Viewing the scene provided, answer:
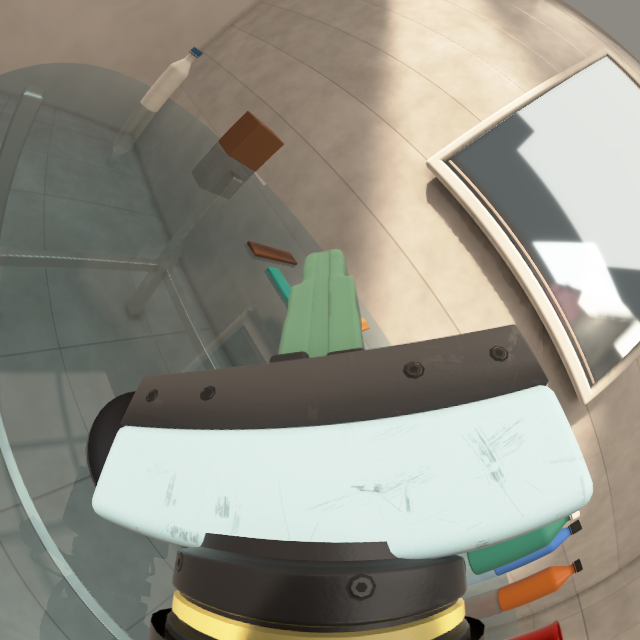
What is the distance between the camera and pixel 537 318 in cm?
78.1

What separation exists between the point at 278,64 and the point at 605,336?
1939mm

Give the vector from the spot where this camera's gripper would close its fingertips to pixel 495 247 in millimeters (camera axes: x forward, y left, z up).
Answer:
(636, -569, 209)

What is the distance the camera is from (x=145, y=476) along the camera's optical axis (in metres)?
0.05

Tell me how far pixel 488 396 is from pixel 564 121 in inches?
50.93

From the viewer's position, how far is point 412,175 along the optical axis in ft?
3.00

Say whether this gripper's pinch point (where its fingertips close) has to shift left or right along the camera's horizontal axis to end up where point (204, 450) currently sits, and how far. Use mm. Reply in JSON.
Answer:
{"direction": "left", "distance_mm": 29}

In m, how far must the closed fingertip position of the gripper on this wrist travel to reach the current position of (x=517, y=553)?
0.54

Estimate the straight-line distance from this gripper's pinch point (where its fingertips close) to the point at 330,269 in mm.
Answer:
24

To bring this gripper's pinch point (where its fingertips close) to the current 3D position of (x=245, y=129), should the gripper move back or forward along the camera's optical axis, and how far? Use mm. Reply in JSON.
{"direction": "forward", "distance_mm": 452}

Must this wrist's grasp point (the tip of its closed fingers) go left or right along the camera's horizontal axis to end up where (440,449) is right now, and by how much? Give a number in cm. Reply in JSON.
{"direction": "right", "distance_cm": 1.7}

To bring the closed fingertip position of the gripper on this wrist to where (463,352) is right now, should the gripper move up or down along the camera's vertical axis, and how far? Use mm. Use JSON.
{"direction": "down", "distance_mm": 35}

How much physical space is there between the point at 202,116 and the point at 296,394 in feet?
6.20

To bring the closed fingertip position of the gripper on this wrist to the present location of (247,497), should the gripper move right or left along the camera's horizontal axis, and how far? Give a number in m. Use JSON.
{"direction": "left", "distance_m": 0.017}

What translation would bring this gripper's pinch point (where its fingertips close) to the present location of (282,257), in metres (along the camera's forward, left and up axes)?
(0.315, 0.067, 0.076)

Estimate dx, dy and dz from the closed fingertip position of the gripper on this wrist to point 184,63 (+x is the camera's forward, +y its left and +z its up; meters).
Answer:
(0.197, 0.268, 0.472)

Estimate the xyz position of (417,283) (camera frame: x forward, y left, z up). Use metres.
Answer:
(0.944, -0.339, 0.127)

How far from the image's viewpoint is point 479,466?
38mm

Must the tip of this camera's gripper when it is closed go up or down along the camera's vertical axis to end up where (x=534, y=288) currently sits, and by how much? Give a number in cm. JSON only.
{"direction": "up", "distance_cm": 7.2}

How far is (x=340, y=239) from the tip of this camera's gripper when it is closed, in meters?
0.94
